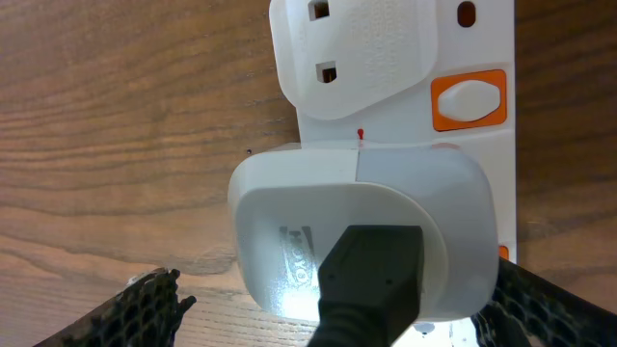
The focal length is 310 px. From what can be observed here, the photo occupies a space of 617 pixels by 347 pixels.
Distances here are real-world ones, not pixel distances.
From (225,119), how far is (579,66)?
0.133 metres

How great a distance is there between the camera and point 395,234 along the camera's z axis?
0.205 ft

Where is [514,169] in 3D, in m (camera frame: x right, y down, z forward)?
(0.062, -0.001, 0.093)

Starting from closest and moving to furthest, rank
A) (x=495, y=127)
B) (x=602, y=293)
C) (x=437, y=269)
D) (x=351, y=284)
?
1. (x=351, y=284)
2. (x=437, y=269)
3. (x=495, y=127)
4. (x=602, y=293)

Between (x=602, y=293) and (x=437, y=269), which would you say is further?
(x=602, y=293)

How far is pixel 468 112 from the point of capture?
89 millimetres

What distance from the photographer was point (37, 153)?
0.193 metres

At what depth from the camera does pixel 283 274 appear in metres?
0.083

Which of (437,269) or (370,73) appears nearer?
(437,269)

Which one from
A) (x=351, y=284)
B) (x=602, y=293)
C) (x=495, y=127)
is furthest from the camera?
(x=602, y=293)

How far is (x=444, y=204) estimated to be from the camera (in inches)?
2.60

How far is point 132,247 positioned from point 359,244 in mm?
170

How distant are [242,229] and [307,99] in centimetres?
4.4

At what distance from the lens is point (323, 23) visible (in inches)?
3.64

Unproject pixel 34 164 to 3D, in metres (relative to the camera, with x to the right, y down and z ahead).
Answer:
(-0.172, -0.005, 0.197)

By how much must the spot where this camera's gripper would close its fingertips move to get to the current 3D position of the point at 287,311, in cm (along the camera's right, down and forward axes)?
(-0.5, 0.5, -0.6)

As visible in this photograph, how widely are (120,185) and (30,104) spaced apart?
77 millimetres

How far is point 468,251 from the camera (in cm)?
6.6

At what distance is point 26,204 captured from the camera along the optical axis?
0.683ft

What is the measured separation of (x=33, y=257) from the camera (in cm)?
22.0

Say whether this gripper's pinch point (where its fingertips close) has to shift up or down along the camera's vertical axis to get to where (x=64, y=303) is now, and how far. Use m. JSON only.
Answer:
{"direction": "down", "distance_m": 0.058}

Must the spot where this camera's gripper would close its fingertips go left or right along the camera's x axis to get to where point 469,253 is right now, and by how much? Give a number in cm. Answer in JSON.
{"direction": "right", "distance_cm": 3.5}

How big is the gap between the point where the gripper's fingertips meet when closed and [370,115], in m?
0.056

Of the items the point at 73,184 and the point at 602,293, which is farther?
the point at 73,184

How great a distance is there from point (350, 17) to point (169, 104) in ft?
0.337

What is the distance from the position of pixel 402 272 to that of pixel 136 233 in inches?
6.89

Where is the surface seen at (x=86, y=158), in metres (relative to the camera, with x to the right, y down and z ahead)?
(-0.127, -0.008, 0.180)
